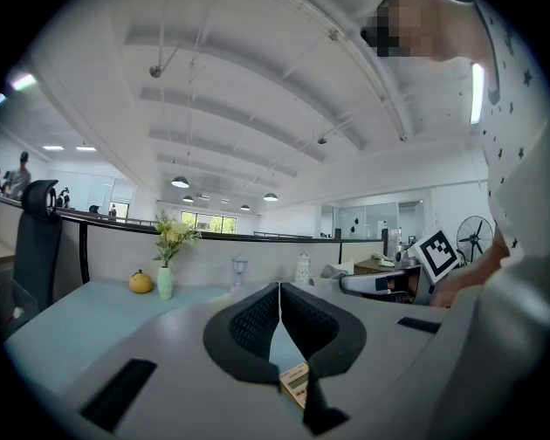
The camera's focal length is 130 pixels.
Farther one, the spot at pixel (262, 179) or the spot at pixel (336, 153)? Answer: the spot at pixel (262, 179)
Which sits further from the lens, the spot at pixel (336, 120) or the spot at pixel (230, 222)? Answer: the spot at pixel (230, 222)
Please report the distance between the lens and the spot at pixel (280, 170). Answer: 5.09 m
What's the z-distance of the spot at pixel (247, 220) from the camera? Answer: 5.71 m
